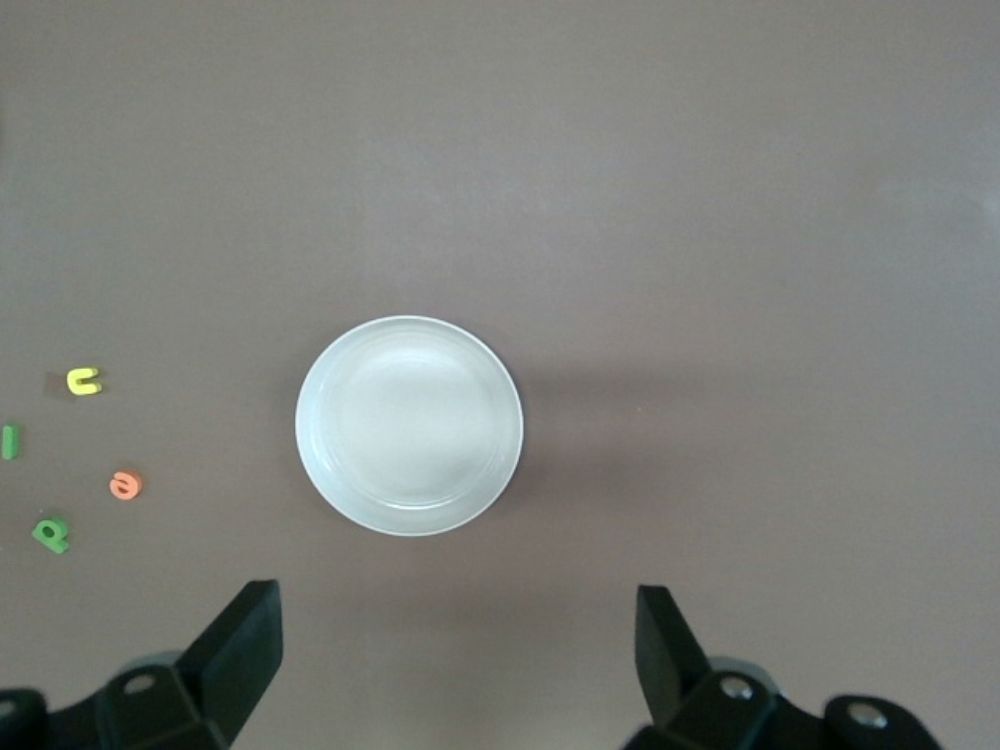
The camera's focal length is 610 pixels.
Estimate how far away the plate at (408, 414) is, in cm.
53.4
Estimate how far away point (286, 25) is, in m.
0.497
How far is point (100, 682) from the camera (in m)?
0.593
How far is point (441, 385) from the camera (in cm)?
54.2
